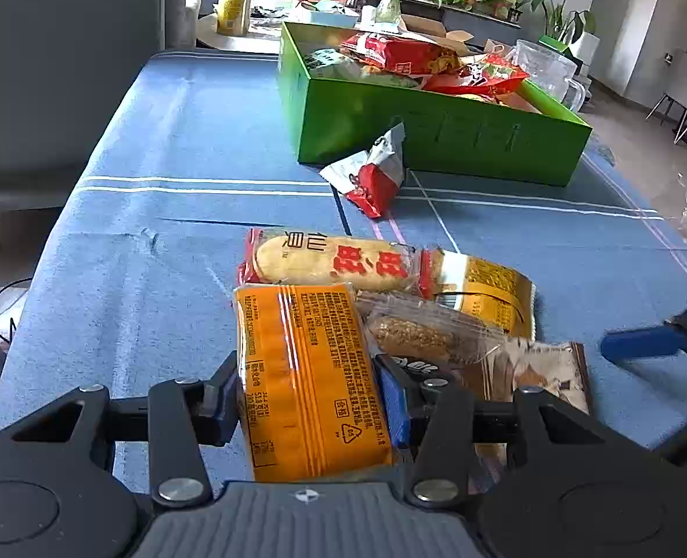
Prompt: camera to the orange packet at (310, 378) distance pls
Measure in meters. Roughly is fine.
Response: 0.12 m.

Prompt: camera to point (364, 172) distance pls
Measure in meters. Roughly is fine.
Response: 0.29 m.

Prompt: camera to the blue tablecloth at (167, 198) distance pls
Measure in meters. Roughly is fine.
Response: 0.26 m.

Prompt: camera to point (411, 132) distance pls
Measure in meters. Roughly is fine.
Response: 0.32 m.

